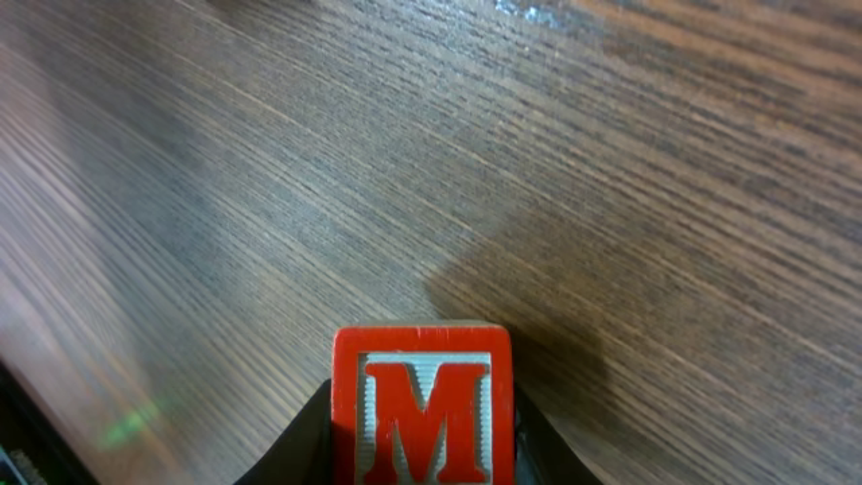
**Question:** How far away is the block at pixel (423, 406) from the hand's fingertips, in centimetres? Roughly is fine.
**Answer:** 2 cm

